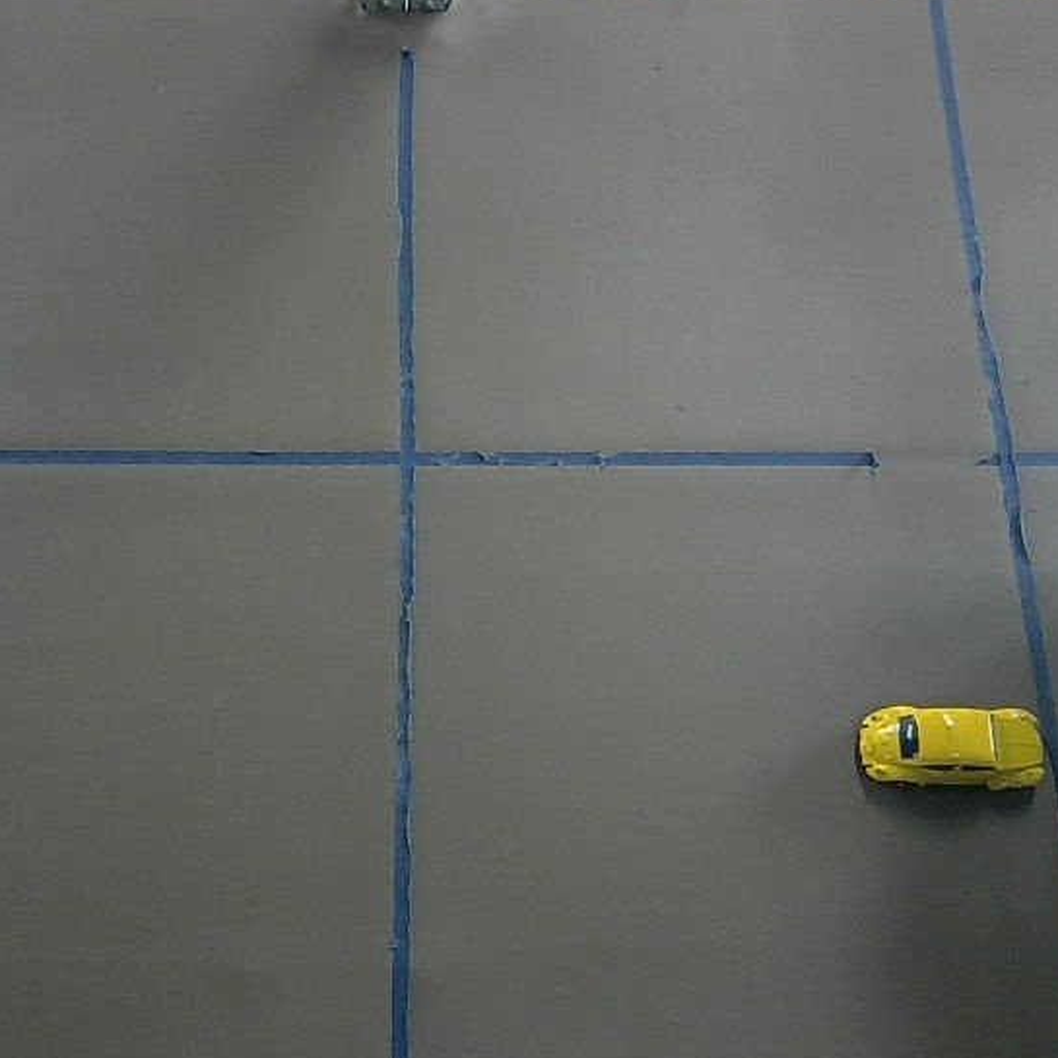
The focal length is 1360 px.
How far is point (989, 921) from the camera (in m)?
0.794
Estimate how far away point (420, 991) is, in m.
0.776
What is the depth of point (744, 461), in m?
0.898
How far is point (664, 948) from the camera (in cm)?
78.8
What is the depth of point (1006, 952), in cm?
78.8
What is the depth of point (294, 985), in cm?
78.1
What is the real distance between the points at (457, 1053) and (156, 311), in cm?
53.0
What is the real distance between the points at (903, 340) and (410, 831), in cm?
48.1
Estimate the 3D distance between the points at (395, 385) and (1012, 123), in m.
0.500
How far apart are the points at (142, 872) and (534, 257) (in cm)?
49.7
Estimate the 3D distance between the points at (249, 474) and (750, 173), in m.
0.426
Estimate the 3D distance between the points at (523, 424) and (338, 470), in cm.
12.7
